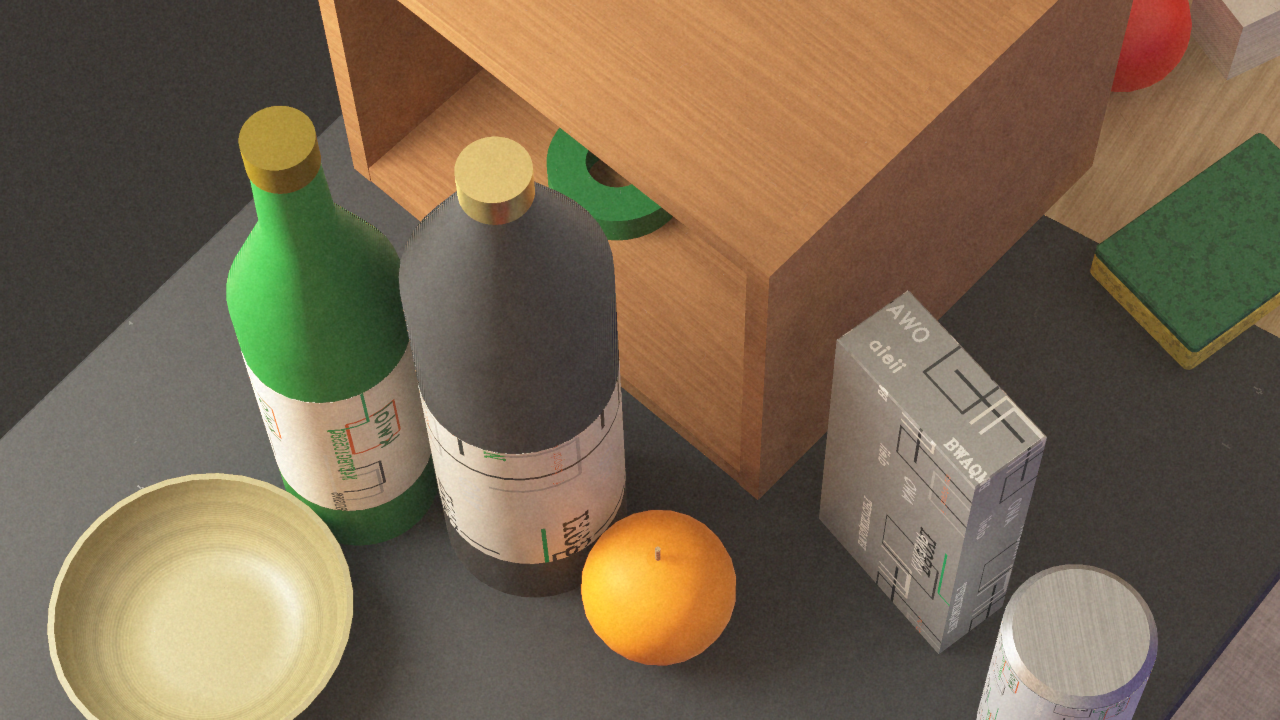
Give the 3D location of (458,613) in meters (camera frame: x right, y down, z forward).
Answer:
(-0.086, 0.121, 1.248)

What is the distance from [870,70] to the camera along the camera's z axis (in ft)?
3.71

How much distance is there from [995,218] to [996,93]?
132 millimetres

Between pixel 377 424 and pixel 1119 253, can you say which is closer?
pixel 377 424

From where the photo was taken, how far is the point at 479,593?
1.25 metres

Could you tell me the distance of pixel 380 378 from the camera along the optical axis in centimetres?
113.6

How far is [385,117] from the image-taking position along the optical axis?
4.374ft

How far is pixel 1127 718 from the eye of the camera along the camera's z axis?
1.13 metres

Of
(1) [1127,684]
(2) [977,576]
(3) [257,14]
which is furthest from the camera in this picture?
(3) [257,14]

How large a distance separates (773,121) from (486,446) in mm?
185

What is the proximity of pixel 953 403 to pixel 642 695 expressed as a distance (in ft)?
0.76

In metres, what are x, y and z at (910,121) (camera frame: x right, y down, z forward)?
(0.115, -0.102, 1.118)

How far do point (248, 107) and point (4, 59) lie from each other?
26.9 centimetres

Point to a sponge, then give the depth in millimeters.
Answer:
[1202, 255], 1305 millimeters

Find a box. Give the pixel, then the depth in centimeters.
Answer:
(926, 470), 110.8 centimeters

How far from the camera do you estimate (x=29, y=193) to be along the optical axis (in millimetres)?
1579

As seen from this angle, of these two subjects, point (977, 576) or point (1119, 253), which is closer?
point (977, 576)

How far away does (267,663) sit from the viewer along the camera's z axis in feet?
4.05

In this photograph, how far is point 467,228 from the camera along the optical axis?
3.332 ft
